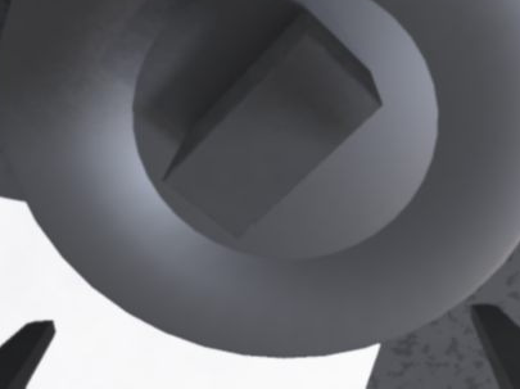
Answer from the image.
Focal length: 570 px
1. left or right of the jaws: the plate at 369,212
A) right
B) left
A
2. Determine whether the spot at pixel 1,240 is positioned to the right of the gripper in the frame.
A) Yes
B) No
B
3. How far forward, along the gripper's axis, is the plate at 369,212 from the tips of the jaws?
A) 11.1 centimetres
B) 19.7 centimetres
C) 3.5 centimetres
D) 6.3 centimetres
A
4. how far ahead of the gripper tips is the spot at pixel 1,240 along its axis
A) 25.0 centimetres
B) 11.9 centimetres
B
